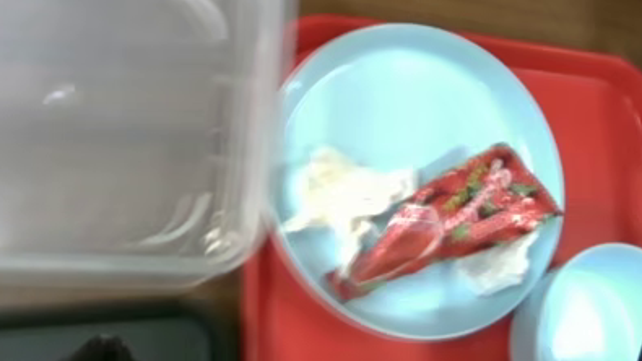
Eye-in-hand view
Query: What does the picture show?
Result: A light blue plate holding a shiny red wrapper and crumpled white tissue sits on a red tray, with a light blue cup to the right and a clear plastic container to the left.
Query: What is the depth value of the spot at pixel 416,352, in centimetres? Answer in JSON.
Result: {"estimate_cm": 29.5}
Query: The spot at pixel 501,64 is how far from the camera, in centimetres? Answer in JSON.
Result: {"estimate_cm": 32.6}
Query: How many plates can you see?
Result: I can see one plate.
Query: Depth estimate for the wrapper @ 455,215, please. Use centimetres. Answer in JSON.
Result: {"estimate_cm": 28.9}
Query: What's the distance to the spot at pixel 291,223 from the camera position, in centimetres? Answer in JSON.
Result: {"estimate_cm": 28.3}
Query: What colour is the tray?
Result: Red
